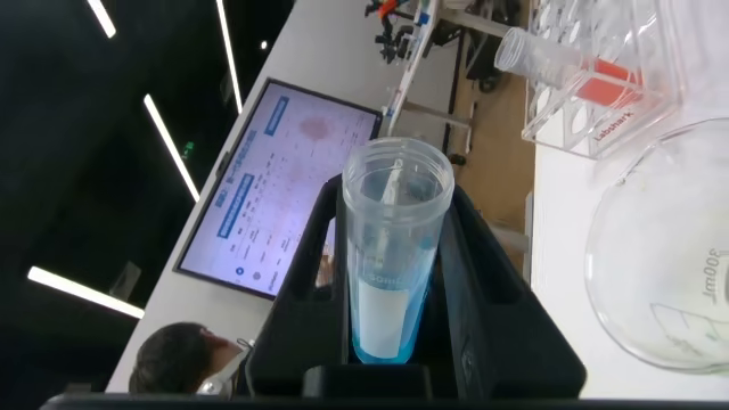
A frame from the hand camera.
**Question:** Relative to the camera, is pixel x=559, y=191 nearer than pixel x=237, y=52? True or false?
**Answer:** True

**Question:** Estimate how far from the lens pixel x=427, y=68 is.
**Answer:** About 4.4 m from the camera.

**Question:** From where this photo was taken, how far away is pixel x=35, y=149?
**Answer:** Around 3.3 m.

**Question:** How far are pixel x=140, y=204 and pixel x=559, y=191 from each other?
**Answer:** I get 5.0 m.

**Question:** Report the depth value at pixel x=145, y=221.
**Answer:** Estimated at 4.6 m.

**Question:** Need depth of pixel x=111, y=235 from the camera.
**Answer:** It's about 4.2 m away.

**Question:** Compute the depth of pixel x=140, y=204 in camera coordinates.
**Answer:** Around 4.5 m.

